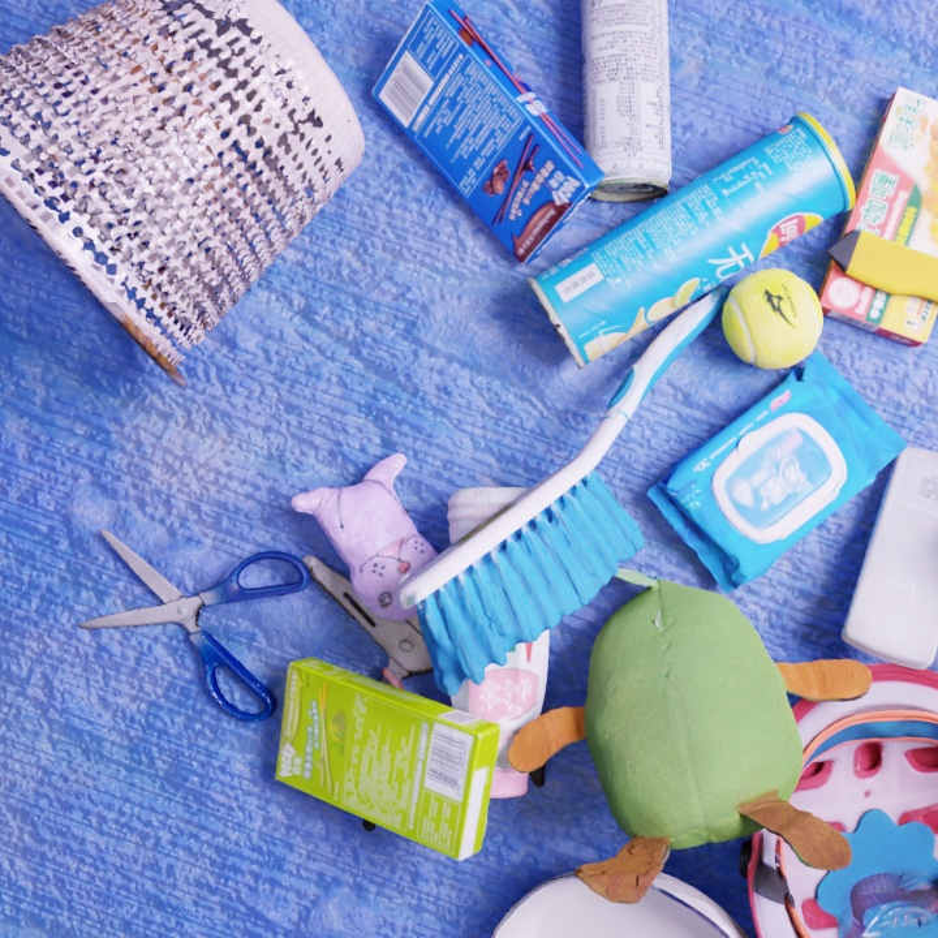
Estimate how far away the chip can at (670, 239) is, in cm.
78.4
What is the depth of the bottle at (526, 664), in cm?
77.9
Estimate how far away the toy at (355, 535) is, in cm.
79.4
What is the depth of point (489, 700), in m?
0.806
